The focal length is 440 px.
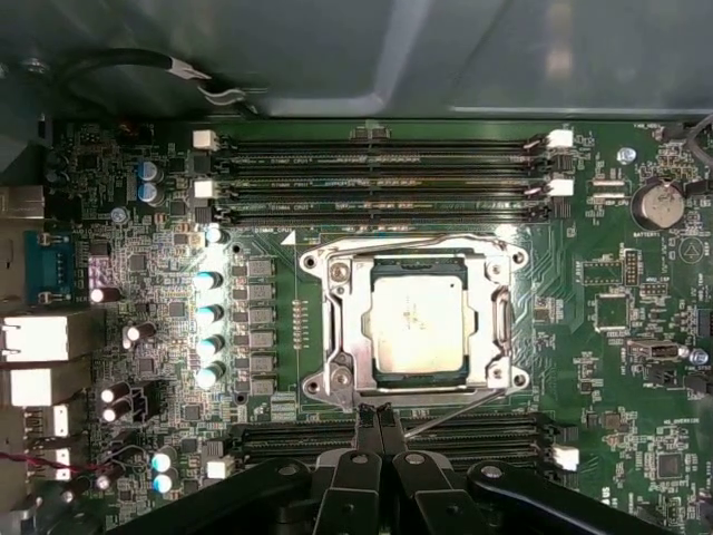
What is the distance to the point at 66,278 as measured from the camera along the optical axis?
19.1 centimetres

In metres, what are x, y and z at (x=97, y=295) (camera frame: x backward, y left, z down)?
(-0.183, 0.107, 0.008)

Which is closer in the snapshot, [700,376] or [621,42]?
[621,42]

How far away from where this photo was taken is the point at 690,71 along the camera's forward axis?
16.0 centimetres

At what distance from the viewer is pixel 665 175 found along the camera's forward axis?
20.6cm

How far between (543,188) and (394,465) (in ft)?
0.45

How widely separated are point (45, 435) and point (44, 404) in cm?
2.3

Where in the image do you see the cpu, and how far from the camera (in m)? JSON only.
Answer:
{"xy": [418, 323], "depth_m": 0.195}

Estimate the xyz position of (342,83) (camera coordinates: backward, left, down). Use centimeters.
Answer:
(-17.4, 0.5, -7.6)

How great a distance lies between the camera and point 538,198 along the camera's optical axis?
19.7 centimetres

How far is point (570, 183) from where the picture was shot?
0.609 feet

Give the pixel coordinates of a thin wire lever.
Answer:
[438,237]

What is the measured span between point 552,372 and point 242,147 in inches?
6.92

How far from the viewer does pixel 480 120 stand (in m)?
0.20

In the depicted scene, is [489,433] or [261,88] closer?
[261,88]

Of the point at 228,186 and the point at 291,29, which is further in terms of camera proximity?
the point at 228,186

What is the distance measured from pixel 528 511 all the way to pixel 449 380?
10.7 centimetres

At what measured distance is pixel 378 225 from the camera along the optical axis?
0.20 meters

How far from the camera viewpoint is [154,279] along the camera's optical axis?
19.6cm
